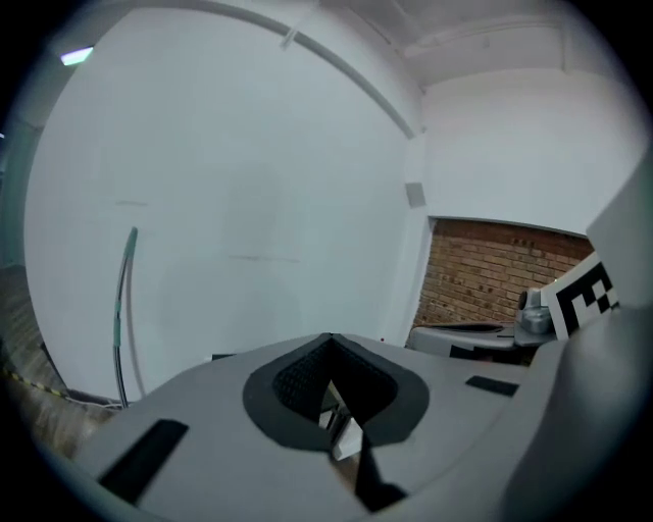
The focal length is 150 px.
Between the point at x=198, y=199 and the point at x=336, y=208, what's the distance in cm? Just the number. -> 61.6
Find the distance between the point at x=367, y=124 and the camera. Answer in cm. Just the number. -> 79.9
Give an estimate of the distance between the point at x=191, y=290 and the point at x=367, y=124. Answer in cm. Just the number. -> 130.9
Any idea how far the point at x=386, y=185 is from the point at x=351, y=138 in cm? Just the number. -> 41.3
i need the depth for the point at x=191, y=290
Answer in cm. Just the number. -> 45.8
